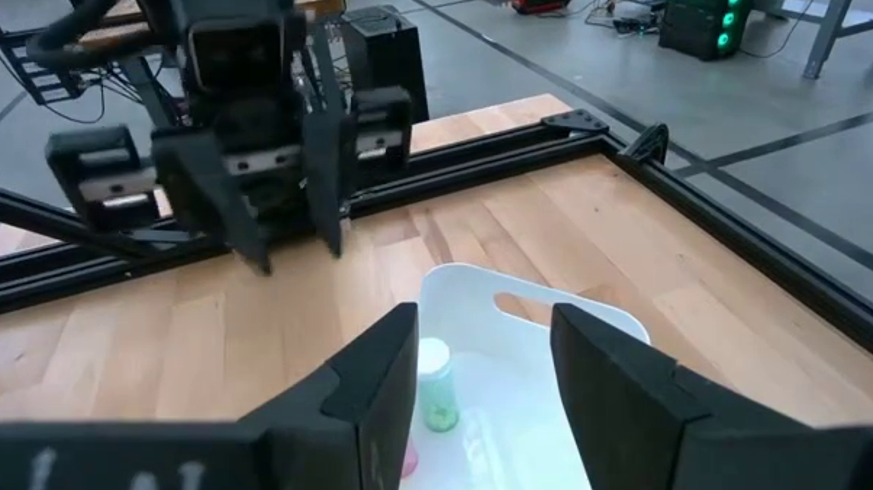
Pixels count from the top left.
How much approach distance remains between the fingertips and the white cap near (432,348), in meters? about 0.139 meters
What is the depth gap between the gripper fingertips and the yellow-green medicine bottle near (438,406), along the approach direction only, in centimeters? about 13.9 centimeters
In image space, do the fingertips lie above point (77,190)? no
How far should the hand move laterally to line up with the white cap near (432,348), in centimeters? left 1.7 centimeters
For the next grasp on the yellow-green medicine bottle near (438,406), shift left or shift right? left
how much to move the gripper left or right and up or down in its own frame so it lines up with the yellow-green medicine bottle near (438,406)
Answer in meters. left 0.014 meters / down 0.135 meters
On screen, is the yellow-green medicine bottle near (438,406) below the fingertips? yes
